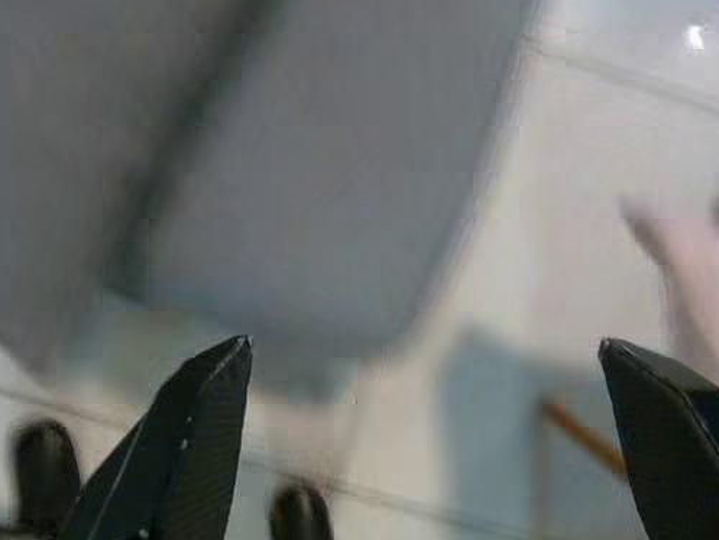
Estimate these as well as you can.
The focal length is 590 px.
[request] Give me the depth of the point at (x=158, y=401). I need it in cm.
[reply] About 8.9 centimeters.
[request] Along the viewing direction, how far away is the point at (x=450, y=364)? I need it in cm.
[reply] Close to 63.3 centimeters.
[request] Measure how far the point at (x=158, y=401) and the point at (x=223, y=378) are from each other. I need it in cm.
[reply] I get 1.2 centimeters.
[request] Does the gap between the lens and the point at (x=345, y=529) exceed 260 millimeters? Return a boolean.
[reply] true
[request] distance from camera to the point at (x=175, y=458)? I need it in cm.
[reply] I'd estimate 7.6 centimeters.
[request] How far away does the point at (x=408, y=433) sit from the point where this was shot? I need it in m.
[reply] Looks like 0.633 meters.
